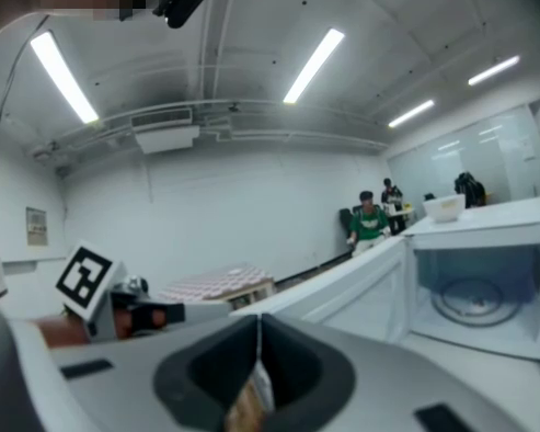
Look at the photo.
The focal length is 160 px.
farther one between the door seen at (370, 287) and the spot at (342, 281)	the door seen at (370, 287)
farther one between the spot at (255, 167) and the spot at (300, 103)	the spot at (255, 167)
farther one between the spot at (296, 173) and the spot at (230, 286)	the spot at (296, 173)
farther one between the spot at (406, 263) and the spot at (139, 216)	the spot at (139, 216)
